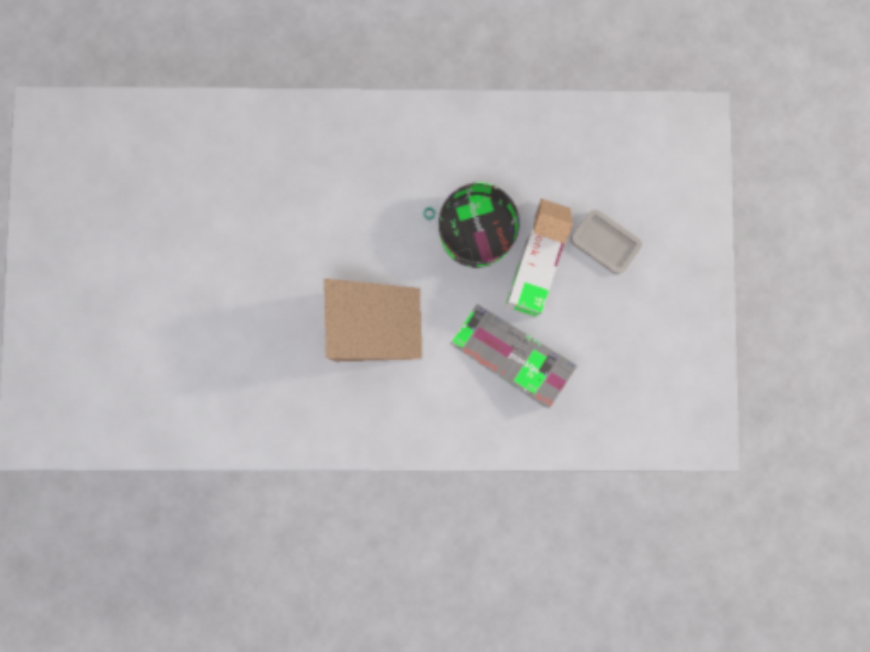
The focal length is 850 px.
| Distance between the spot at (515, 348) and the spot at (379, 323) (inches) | 7.5 |
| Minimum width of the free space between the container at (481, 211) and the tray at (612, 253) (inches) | 3.1 |
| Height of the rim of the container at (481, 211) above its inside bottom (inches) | 2.3 |
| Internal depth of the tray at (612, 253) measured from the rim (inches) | 0.3 |
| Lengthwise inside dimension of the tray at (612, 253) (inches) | 2.9 |
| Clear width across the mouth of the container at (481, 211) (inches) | 4.2 |
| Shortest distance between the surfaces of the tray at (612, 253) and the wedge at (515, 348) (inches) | 5.6 |
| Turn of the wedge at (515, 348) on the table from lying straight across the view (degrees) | 34 |
